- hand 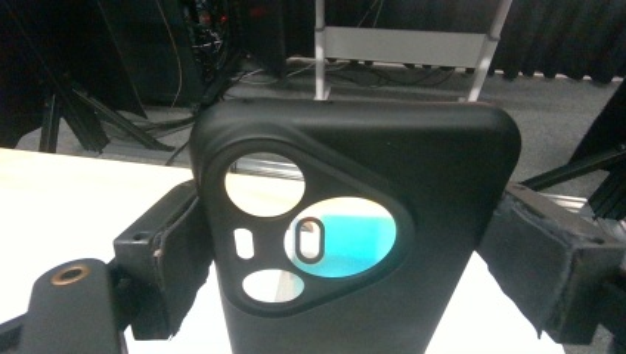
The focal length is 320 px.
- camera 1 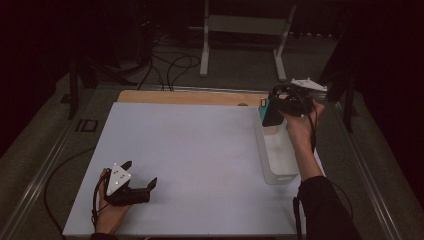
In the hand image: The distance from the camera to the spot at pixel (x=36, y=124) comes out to 130.0 centimeters.
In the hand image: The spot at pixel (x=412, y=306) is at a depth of 9.5 centimeters.
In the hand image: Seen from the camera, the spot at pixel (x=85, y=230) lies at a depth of 36.3 centimeters.
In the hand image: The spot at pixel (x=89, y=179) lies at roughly 45.2 centimeters from the camera.
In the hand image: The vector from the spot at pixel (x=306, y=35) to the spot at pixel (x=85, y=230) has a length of 182.9 centimeters.
